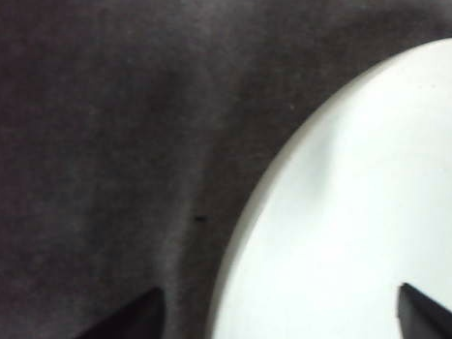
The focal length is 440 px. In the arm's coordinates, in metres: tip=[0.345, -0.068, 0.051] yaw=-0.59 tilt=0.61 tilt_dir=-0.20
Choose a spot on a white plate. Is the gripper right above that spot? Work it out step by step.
White plate: at (428, 177)
Where the gripper would land: (249, 276)
Error right in the picture ≈ 0.088 m
Error up in the picture ≈ 0.027 m
Picture right, in the arm's axes = (cos(yaw), sin(yaw)) = (cos(-0.59), sin(-0.59)) = (0.831, -0.556)
Picture up, in the arm's axes = (-sin(yaw), cos(yaw)) = (0.556, 0.831)
Move = error right × picture right + error up × picture up = 0.088 × (0.831, -0.556) + 0.027 × (0.556, 0.831) = (0.088, -0.026) m
Goal = tip + move = (0.345, -0.068) + (0.088, -0.026) = (0.433, -0.094) m
Length of the move = √(0.088² + (-0.026)²) = 0.092 m
Lined up (within 0.02 m)? 0.092 ≥ 0.02, so no
